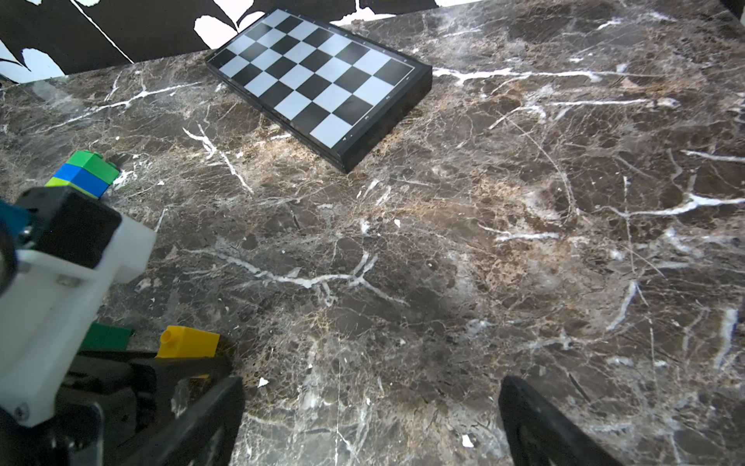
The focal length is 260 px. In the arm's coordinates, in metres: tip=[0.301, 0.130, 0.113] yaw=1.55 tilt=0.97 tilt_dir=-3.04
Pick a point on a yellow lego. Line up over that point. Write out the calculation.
Yellow lego: pixel (184, 342)
Where the gripper would land: (395, 391)
Gap right in the picture: about -0.150 m
Gap up in the picture: about 0.027 m
Picture right, in the arm's axes = (cos(yaw), sin(yaw)) = (cos(1.55), sin(1.55)) = (0.021, 1.000)
Picture up, in the arm's axes = (-sin(yaw), cos(yaw)) = (-1.000, 0.021)
Move = gap right * picture right + gap up * picture up = -0.150 * (0.021, 1.000) + 0.027 * (-1.000, 0.021) = (-0.030, -0.149) m
New position = tip + move = (0.301, 0.130) + (-0.030, -0.149) = (0.271, -0.019) m
Length of the move = sqrt((-0.030)^2 + (-0.149)^2) = 0.152 m
Lined up before the move (within 0.02 m)? 0.152 >= 0.02, so no
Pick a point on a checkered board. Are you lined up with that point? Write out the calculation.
Checkered board: pixel (335, 86)
Where the gripper would land: (395, 391)
Gap right in the picture: about -0.053 m
Gap up in the picture: about 0.277 m
Picture right, in the arm's axes = (cos(yaw), sin(yaw)) = (cos(1.55), sin(1.55)) = (0.021, 1.000)
Picture up, in the arm's axes = (-sin(yaw), cos(yaw)) = (-1.000, 0.021)
Move = gap right * picture right + gap up * picture up = -0.053 * (0.021, 1.000) + 0.277 * (-1.000, 0.021) = (-0.278, -0.047) m
New position = tip + move = (0.301, 0.130) + (-0.278, -0.047) = (0.023, 0.083) m
Length of the move = sqrt((-0.278)^2 + (-0.047)^2) = 0.282 m
Lined up (within 0.02 m)? 0.282 >= 0.02, so no
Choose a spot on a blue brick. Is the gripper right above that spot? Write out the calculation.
Blue brick: pixel (71, 173)
Where the gripper would land: (395, 391)
Gap right in the picture: about -0.360 m
Gap up in the picture: about 0.201 m
Picture right, in the arm's axes = (cos(yaw), sin(yaw)) = (cos(1.55), sin(1.55)) = (0.021, 1.000)
Picture up, in the arm's axes = (-sin(yaw), cos(yaw)) = (-1.000, 0.021)
Move = gap right * picture right + gap up * picture up = -0.360 * (0.021, 1.000) + 0.201 * (-1.000, 0.021) = (-0.209, -0.356) m
New position = tip + move = (0.301, 0.130) + (-0.209, -0.356) = (0.092, -0.226) m
Length of the move = sqrt((-0.209)^2 + (-0.356)^2) = 0.413 m
Lined up (within 0.02 m)? 0.413 >= 0.02, so no
